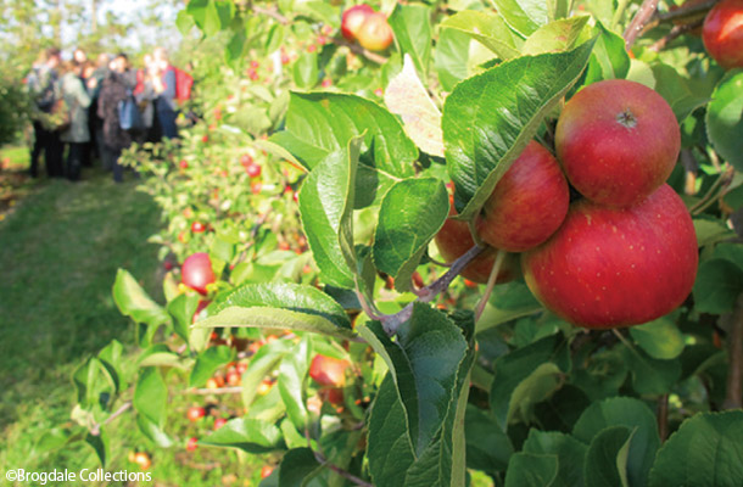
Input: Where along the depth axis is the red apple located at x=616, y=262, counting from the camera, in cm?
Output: 34.8 cm
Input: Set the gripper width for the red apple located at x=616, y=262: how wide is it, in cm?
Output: 8.4 cm
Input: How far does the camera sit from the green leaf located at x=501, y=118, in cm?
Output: 30.9 cm
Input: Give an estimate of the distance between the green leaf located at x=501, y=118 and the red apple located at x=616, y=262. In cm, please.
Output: 9.6 cm
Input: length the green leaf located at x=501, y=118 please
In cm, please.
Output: 8.1 cm
